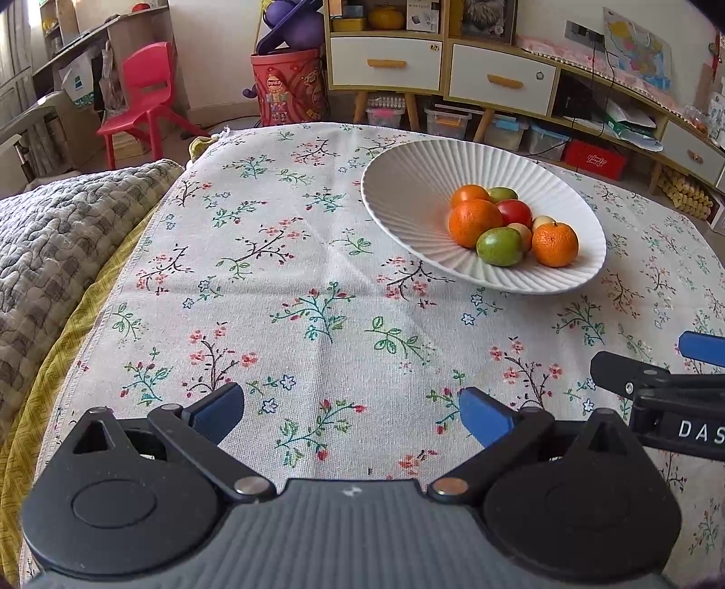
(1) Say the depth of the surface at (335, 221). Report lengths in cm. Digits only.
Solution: 28.0
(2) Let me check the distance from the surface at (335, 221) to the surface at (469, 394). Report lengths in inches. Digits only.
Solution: 7.8
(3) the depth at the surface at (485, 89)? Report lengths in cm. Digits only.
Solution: 87.1
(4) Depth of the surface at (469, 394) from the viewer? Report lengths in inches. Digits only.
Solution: 4.9
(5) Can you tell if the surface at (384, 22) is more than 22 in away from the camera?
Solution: yes
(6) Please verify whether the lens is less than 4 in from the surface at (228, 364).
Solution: no
